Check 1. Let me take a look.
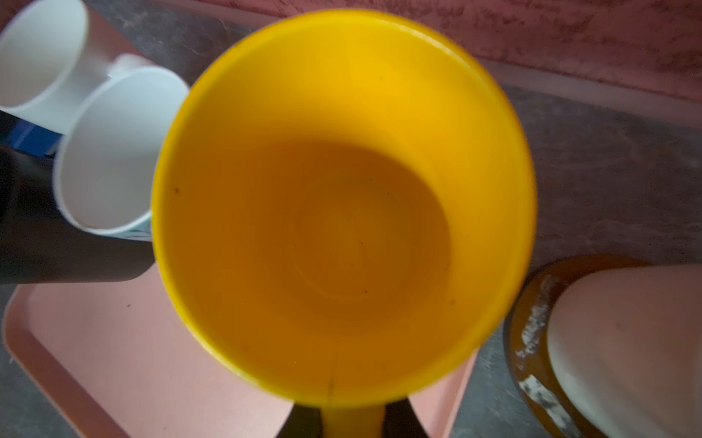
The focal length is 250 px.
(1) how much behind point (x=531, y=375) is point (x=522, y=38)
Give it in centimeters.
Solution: 5.0 centimetres
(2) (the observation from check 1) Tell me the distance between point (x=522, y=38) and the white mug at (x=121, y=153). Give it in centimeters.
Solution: 28.8 centimetres
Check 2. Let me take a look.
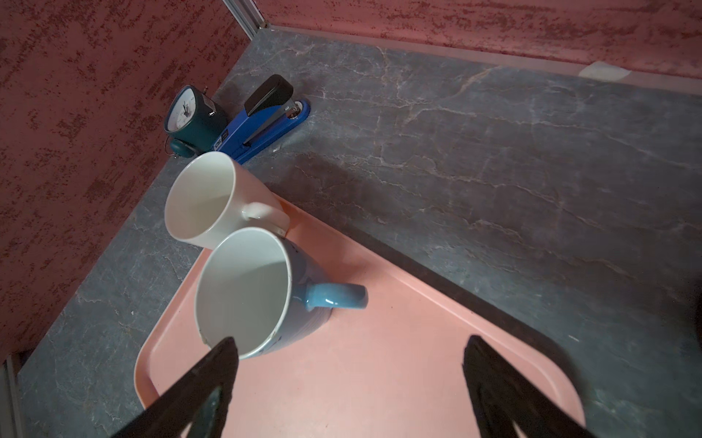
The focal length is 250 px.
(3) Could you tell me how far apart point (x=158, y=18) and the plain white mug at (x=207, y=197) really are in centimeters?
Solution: 37.0 centimetres
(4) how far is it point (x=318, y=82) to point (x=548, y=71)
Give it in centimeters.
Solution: 28.3 centimetres
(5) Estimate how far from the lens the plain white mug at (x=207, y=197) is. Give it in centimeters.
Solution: 25.9 centimetres
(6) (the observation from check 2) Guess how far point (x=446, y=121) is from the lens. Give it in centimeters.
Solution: 27.3 centimetres
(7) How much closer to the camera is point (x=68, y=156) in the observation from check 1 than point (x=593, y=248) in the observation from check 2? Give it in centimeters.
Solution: 6.5 centimetres
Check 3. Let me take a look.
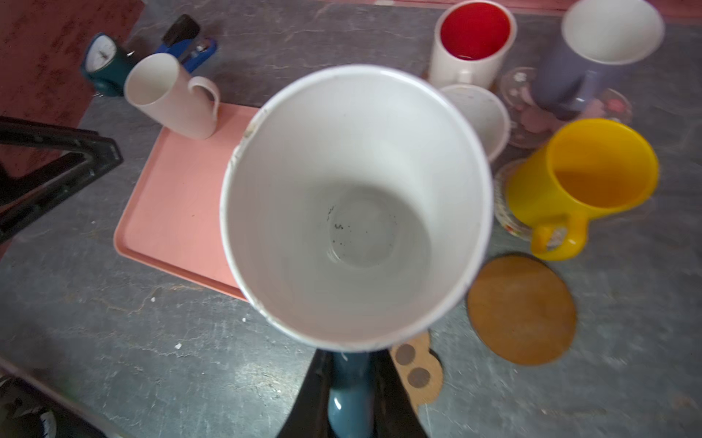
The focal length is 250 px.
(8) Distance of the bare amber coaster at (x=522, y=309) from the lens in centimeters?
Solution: 27.6 centimetres
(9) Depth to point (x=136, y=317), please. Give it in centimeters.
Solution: 36.6 centimetres
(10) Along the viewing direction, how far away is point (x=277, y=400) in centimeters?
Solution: 30.5 centimetres
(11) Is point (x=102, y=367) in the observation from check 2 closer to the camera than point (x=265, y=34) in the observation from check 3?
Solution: Yes
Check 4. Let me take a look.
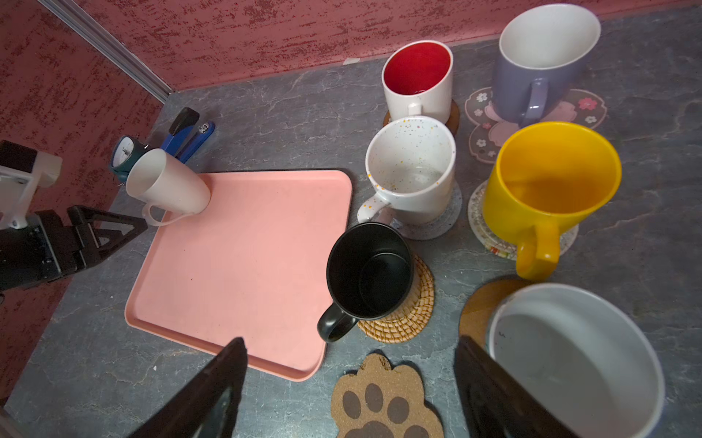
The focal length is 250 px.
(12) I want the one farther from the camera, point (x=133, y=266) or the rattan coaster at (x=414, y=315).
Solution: Point (x=133, y=266)
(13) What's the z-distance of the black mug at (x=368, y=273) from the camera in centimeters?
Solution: 30.7 centimetres
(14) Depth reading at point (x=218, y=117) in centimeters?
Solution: 56.5 centimetres
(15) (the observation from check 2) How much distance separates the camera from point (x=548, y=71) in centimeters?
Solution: 25.9 centimetres
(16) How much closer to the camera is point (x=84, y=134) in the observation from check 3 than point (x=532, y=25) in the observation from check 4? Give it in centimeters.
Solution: 13.7 centimetres
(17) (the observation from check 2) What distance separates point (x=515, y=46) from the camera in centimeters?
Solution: 28.0 centimetres
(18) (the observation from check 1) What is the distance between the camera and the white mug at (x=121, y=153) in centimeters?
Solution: 14.3 centimetres
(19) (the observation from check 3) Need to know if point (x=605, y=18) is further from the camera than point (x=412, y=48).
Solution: No
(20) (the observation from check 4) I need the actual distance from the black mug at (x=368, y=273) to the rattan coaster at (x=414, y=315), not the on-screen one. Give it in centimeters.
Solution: 6.8 centimetres
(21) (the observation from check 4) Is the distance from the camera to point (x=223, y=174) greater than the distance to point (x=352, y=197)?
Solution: Yes
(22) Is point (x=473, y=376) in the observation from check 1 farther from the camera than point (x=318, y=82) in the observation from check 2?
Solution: No
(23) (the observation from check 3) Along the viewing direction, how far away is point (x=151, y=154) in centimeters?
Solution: 42.5 centimetres
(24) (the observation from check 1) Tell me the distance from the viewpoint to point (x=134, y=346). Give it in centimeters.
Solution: 21.2 centimetres
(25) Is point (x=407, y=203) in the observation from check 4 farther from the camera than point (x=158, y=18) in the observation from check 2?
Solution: No
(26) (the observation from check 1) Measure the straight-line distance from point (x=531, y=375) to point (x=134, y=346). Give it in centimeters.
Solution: 29.7 centimetres
